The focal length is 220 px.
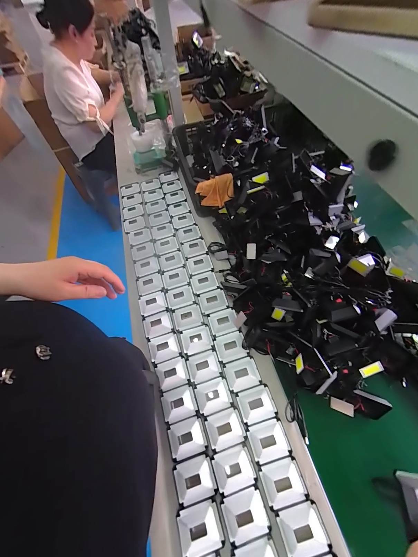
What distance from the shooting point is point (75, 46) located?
1060 millimetres

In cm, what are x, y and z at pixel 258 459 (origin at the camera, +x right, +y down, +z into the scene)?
(10.1, 37.2, 45.6)

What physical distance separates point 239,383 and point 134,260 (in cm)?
50.1

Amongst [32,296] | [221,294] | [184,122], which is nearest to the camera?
[32,296]

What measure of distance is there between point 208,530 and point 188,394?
0.233 meters

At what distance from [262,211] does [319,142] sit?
63.2cm

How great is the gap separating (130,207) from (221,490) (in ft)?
2.909

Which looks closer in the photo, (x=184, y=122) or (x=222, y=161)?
(x=222, y=161)

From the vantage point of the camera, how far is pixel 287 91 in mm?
338

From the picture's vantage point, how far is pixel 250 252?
2.127 ft

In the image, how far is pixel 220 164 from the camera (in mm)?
727

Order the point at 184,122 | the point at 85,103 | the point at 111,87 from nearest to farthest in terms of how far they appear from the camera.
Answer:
the point at 184,122, the point at 85,103, the point at 111,87

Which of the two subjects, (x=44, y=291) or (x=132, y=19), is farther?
(x=132, y=19)

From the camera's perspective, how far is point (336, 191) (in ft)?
1.861

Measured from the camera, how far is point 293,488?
431 millimetres

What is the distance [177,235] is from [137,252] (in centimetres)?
15.0

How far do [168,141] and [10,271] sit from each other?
0.920 meters

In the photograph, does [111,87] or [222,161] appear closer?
[222,161]

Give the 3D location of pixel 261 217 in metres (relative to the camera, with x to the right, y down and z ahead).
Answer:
(0.142, -0.166, 0.600)

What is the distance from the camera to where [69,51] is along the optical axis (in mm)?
1124

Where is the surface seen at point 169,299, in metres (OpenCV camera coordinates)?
(-0.119, 0.064, 0.663)

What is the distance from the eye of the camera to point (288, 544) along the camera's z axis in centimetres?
39.5

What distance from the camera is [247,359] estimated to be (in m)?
0.556
